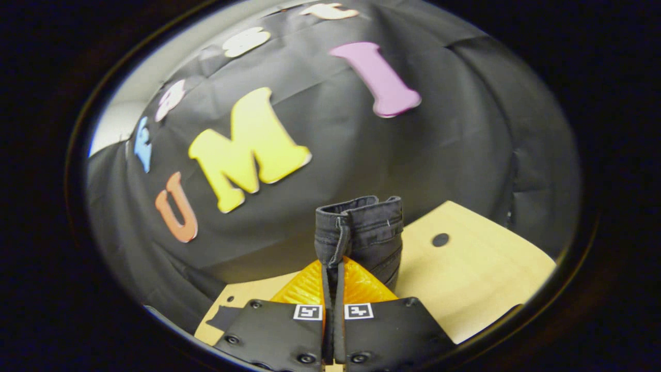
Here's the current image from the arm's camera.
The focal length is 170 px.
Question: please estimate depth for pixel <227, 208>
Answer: Roughly 44.6 centimetres

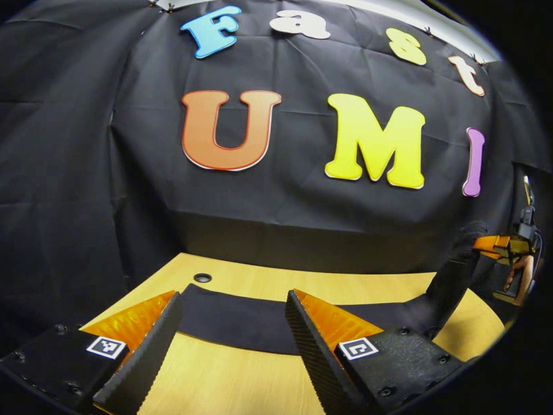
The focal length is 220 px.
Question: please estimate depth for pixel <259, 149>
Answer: Roughly 59.0 centimetres

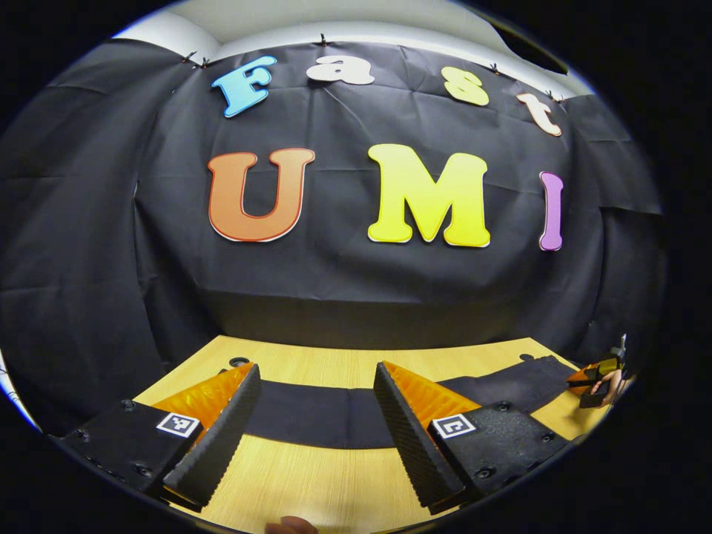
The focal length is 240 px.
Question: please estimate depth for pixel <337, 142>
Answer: Roughly 54.7 centimetres

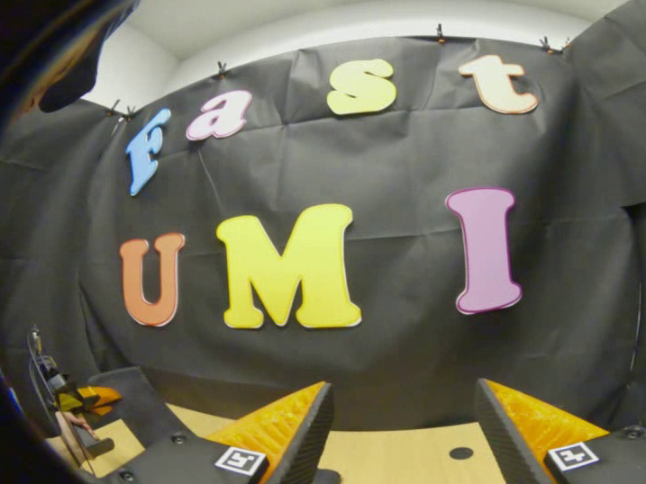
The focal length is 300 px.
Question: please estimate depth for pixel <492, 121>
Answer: Roughly 58.5 centimetres

